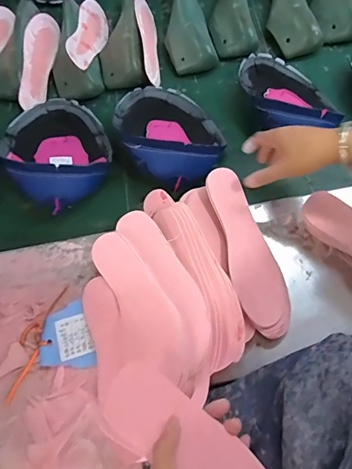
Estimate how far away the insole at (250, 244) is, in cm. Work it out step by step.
Edge pixels: (212, 171), (281, 337)
Physical size ≈ 25.2 cm
Apparent size = sqrt((281 - 212)^2 + (337 - 171)^2) = 180 px
Focal length ≈ 390 px
Depth = focal length * physical size / apparent size = 390 * 25.2 / 180 = 54.6 cm
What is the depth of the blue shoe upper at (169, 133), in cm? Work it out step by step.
Edge pixels: (125, 95), (206, 176)
Physical size ≈ 19.3 cm
Apparent size = sqrt((206 - 125)^2 + (176 - 95)^2) = 115 px
Depth = focal length * physical size / apparent size = 390 * 19.3 / 115 = 65.5 cm
